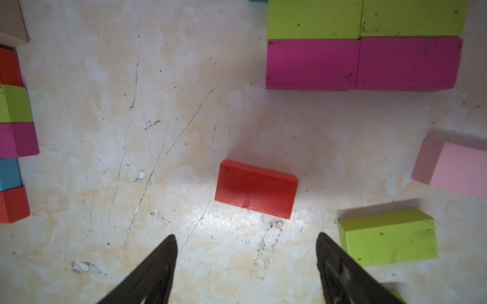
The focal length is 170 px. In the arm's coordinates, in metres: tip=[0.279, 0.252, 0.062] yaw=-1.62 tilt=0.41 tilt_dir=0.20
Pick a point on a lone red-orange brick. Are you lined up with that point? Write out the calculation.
Lone red-orange brick: pixel (257, 188)
Spot straight below the gripper: (251, 215)
Error right in the picture ≈ 0.004 m
Error up in the picture ≈ 0.021 m
Picture right, in the arm's axes = (cos(yaw), sin(yaw)) = (cos(-1.62), sin(-1.62)) = (-0.049, -0.999)
Picture up, in the arm's axes = (-sin(yaw), cos(yaw)) = (0.999, -0.049)
Move = error right · picture right + error up · picture up = 0.004 · (-0.049, -0.999) + 0.021 · (0.999, -0.049) = (0.021, -0.005) m
Target = tip + move = (0.279, 0.252) + (0.021, -0.005) = (0.300, 0.247) m
Distance to move = √(0.021² + (-0.005)²) = 0.022 m
Lined up (within 0.02 m)? 0.022 ≥ 0.02, so no
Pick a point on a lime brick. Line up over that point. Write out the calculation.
Lime brick: pixel (390, 237)
Spot straight below the gripper: (251, 215)
Error right in the picture ≈ 0.102 m
Error up in the picture ≈ -0.010 m
Picture right, in the arm's axes = (cos(yaw), sin(yaw)) = (cos(-1.62), sin(-1.62)) = (-0.049, -0.999)
Picture up, in the arm's axes = (-sin(yaw), cos(yaw)) = (0.999, -0.049)
Move = error right · picture right + error up · picture up = 0.102 · (-0.049, -0.999) + (-0.010) · (0.999, -0.049) = (-0.015, -0.101) m
Target = tip + move = (0.279, 0.252) + (-0.015, -0.101) = (0.264, 0.151) m
Distance to move = √((-0.015)² + (-0.101)²) = 0.102 m
Lined up to begin with (within 0.02 m)? 0.102 ≥ 0.02, so no
